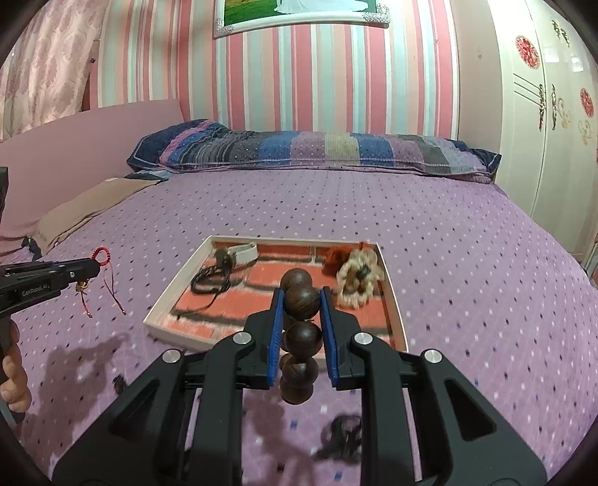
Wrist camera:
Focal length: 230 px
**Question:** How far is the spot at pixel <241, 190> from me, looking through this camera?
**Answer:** roughly 0.811 meters

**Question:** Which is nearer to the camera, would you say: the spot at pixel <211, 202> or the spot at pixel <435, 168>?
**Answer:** the spot at pixel <211, 202>

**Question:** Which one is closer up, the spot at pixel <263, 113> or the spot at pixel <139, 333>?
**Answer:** the spot at pixel <139, 333>

